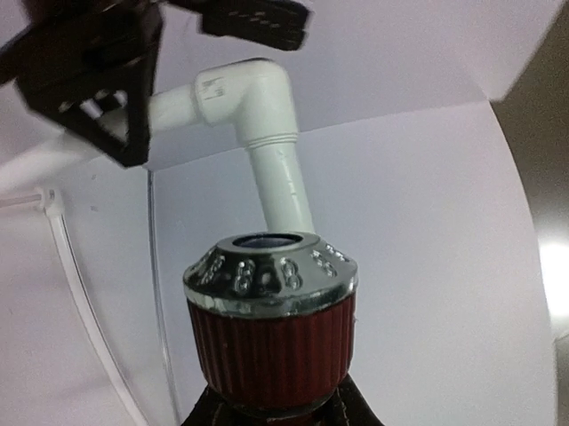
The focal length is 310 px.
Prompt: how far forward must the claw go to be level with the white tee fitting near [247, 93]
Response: In the pointing direction, the distance still to close between the jaws and the white tee fitting near [247, 93] is 0.091 m.

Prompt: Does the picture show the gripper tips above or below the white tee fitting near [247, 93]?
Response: In the picture, the gripper tips are below the white tee fitting near [247, 93].

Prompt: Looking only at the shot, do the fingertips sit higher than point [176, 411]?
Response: Yes.

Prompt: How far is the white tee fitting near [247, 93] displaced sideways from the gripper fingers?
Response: The lateral move that lines the hand up with the white tee fitting near [247, 93] is 0.017 m left.

